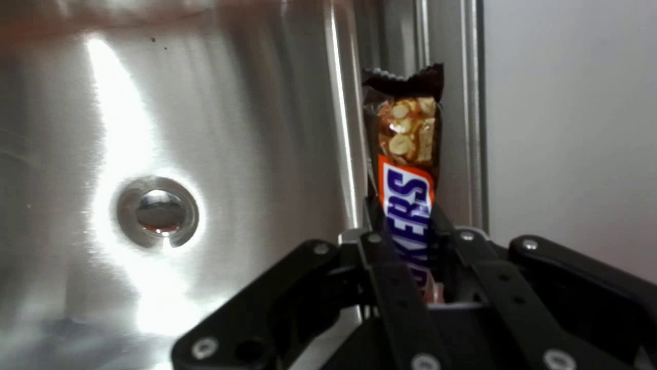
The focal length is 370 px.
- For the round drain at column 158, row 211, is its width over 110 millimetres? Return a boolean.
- false
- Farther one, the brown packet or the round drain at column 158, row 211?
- the round drain
